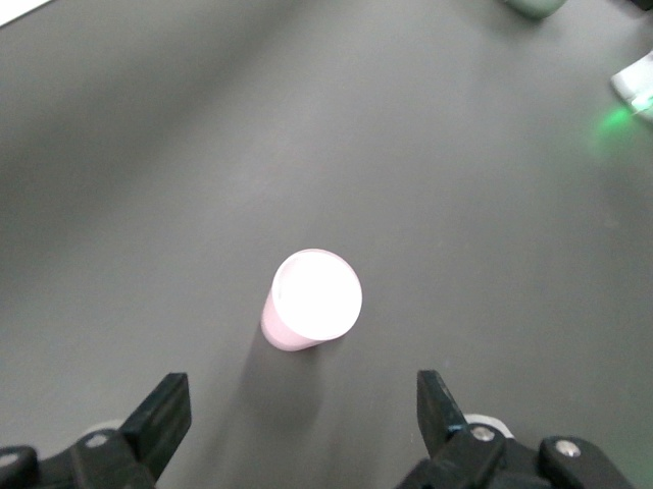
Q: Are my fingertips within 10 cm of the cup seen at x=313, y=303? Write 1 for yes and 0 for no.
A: 0
